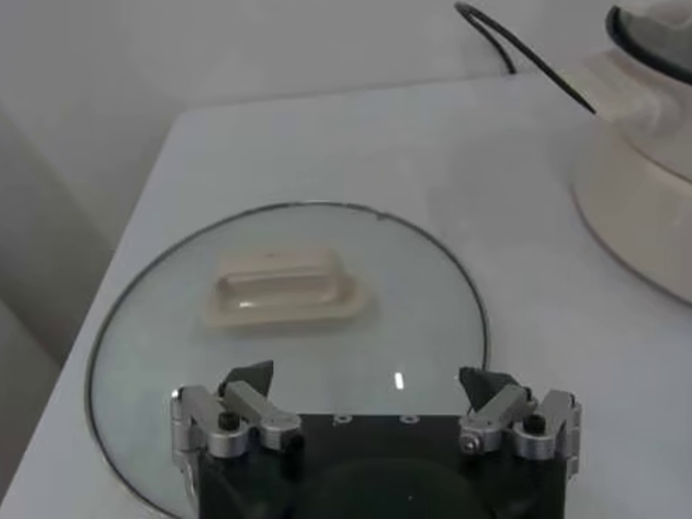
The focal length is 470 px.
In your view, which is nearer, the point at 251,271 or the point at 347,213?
the point at 251,271

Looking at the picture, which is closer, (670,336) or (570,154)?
(670,336)

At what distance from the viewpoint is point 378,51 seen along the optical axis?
0.592 meters

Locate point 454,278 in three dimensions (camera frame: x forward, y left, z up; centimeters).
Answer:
(36.0, -8.4, -1.5)

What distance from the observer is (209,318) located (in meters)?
0.313

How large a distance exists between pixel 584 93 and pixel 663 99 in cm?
5.0

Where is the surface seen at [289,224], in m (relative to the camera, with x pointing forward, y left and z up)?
(0.420, 0.051, 0.031)

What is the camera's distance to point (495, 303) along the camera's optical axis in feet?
1.139

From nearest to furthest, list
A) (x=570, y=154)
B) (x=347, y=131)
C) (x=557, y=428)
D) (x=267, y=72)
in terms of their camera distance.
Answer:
(x=557, y=428)
(x=570, y=154)
(x=347, y=131)
(x=267, y=72)

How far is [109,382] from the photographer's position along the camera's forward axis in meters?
0.316

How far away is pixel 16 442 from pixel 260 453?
67.4cm

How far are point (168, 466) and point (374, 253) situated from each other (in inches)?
8.42

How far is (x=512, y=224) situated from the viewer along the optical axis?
406 mm

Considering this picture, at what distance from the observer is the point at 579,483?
0.253m

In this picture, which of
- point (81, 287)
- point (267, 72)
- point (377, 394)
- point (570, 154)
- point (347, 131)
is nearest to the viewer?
point (377, 394)

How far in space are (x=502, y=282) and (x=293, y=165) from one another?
257mm

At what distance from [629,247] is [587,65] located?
0.136 m

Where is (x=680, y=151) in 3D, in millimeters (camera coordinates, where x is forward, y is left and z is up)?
(283, -205, 66)

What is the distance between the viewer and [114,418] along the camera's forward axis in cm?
29.6

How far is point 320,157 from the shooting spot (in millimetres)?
509

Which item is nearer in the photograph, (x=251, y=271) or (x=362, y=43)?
(x=251, y=271)

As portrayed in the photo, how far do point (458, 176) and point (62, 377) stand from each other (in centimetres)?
38.0

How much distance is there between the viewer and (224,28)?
1.842ft
